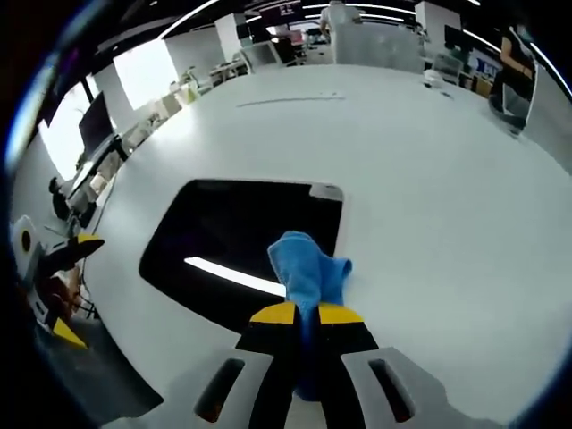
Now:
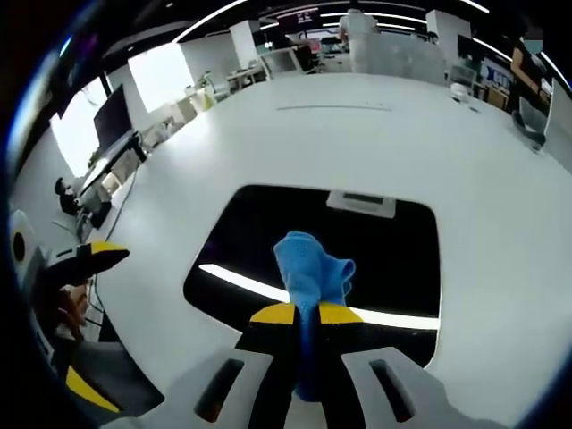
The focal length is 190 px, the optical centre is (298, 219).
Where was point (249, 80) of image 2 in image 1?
[233, 74]
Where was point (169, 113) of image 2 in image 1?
[154, 109]
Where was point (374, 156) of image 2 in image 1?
[306, 145]
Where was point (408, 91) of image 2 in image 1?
[375, 79]
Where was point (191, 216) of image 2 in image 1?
[155, 209]
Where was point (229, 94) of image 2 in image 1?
[211, 88]
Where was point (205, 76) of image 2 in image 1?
[188, 72]
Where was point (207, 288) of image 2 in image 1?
[158, 263]
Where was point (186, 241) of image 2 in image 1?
[149, 229]
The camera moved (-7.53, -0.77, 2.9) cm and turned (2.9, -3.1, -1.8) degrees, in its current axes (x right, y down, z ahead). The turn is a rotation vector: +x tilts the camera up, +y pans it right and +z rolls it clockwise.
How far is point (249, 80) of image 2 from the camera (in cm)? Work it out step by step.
Match in image 1: (233, 74)
Lens distortion: too large to triangulate
Depth ≈ 312.1 cm
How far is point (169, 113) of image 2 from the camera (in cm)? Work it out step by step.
Match in image 1: (154, 109)
Lens distortion: too large to triangulate
Depth ≈ 341.8 cm
